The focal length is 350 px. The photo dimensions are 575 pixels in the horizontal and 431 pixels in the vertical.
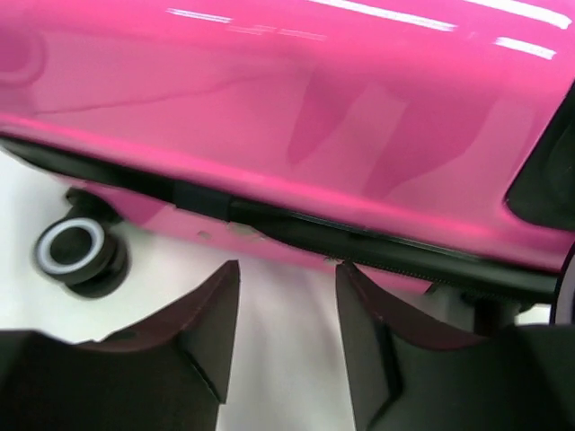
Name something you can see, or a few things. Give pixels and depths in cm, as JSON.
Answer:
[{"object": "wheel", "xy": [76, 252], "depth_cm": 27.0}]

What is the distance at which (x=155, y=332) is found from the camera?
0.078 meters

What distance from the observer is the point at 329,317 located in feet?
0.876

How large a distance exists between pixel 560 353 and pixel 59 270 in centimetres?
30.3

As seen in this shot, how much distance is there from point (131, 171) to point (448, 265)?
17.5cm

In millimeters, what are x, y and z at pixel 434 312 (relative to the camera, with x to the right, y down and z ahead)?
(102, 67, 254)

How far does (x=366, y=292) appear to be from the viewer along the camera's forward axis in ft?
0.351

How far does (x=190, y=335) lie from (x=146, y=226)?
25.7 centimetres

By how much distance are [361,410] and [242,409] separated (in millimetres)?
163

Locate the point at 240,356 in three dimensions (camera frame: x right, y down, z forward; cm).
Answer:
(-3.8, 10.0, 25.6)

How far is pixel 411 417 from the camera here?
0.065 meters

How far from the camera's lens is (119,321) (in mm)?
277

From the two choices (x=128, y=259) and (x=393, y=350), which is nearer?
(x=393, y=350)

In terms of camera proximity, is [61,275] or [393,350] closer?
[393,350]

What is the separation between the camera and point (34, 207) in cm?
34.8

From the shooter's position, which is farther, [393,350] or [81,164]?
[81,164]

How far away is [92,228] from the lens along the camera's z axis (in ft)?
0.920

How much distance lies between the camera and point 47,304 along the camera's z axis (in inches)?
11.42
